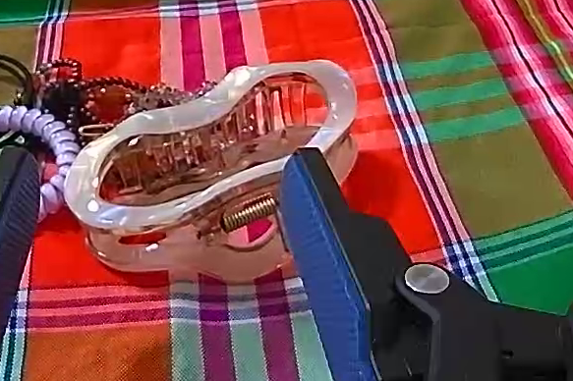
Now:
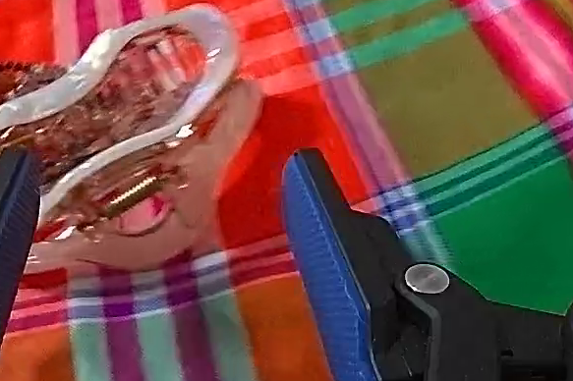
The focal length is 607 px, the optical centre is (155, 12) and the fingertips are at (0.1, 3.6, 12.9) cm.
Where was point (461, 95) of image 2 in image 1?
[516, 177]
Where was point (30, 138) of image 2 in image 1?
[149, 149]
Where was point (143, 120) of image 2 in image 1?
[249, 152]
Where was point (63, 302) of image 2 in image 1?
[164, 302]
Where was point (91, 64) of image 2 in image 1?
[227, 93]
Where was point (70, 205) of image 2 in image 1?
[202, 213]
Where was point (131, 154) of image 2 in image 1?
[261, 177]
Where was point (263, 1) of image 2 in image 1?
[359, 69]
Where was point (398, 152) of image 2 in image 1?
[461, 215]
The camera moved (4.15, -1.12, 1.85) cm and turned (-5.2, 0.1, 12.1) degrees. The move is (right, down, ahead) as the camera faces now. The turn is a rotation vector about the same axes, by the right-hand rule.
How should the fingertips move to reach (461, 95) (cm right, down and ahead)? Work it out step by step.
In image 1: (516, 177)
Lens distortion: too large to triangulate
Depth ≈ 16.0 cm
Right of the camera ≈ 8.9 cm
Down from the camera ≈ 2.4 cm
Offset = (right, down, depth) - fingertips = (8.9, 2.4, 16.0) - (0.1, 3.6, 12.9) = (8.8, -1.2, 3.1) cm
Is that point where the fingertips would close? no
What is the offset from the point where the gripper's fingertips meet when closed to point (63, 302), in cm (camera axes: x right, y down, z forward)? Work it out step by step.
In image 1: (164, 302)
Lens distortion: too large to triangulate
Depth ≈ 14.4 cm
Right of the camera ≈ -2.4 cm
Down from the camera ≈ 7.6 cm
Offset = (right, down, depth) - fingertips = (-2.4, 7.6, 14.4) - (0.1, 3.6, 12.9) = (-2.5, 4.0, 1.5) cm
Is that point where the fingertips would close? no
